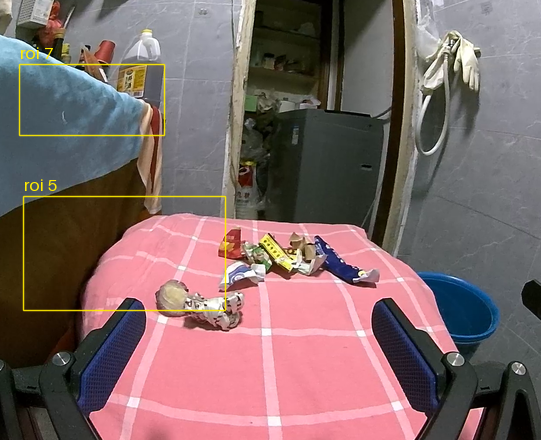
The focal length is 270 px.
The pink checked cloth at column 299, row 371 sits 21.2 centimetres from the camera.
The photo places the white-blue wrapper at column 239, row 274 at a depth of 31.6 centimetres.
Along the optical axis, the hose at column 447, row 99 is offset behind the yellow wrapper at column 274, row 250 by 42.4 centimetres.
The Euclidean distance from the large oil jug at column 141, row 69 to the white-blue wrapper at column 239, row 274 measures 60.6 centimetres.
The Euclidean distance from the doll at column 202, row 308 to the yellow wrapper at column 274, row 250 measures 15.6 centimetres.
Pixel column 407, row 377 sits 7.2 centimetres from the camera.
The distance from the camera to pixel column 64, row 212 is 22.1 centimetres.
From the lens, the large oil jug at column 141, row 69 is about 56.5 centimetres away.
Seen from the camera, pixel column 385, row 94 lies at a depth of 136.2 centimetres.
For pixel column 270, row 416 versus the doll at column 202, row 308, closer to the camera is pixel column 270, row 416.
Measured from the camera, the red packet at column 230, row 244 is 40.1 centimetres away.
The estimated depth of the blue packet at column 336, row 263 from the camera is 40.7 centimetres.
